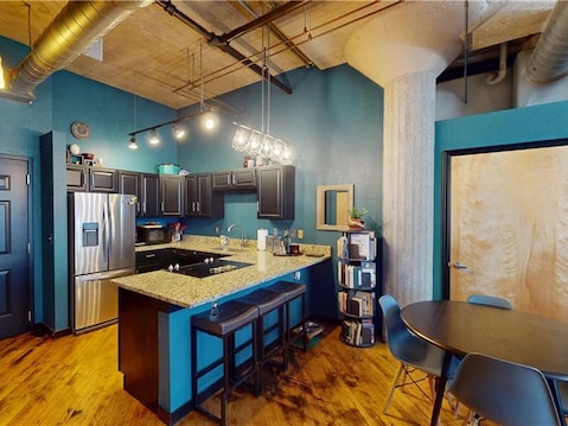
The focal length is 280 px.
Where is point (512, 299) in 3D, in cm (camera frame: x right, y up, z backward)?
(210, -80, -286)

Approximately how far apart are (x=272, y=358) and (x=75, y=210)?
9.06 ft

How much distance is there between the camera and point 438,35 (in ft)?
9.02

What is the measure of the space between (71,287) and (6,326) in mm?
756

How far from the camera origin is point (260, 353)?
226cm

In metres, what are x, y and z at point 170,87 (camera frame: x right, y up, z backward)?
(-1.80, 1.96, -4.25)

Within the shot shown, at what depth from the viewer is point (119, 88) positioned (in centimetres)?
420

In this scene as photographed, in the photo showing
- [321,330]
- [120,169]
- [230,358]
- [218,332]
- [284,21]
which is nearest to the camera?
[218,332]

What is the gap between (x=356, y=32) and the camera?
299 cm

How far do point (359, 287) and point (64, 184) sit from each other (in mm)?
3561

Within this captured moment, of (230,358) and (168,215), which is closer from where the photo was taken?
(230,358)

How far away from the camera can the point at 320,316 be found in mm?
3807

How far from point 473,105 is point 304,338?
10.4 ft

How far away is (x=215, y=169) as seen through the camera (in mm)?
4717

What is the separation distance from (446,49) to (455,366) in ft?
8.97

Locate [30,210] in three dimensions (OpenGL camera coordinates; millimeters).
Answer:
(-3031, 27, -3072)

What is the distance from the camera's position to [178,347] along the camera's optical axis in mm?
1875

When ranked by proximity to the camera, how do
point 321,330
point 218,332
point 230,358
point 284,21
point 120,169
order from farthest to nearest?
point 120,169, point 321,330, point 284,21, point 230,358, point 218,332

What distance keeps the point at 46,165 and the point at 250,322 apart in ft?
10.1

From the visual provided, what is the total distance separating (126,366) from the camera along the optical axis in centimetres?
210

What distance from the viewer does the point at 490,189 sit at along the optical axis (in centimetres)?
294

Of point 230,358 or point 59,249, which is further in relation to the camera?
point 59,249
